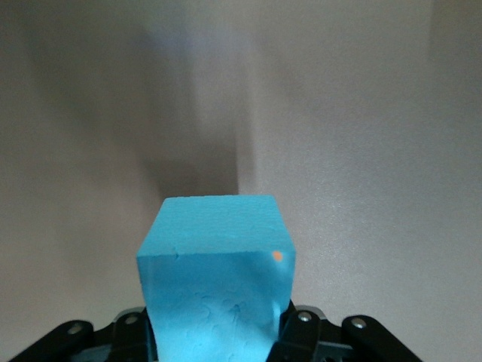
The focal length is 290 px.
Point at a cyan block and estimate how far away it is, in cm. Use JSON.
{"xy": [216, 254], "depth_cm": 10.6}
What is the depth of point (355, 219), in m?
0.24
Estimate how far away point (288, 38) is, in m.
0.21
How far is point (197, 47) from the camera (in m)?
0.21
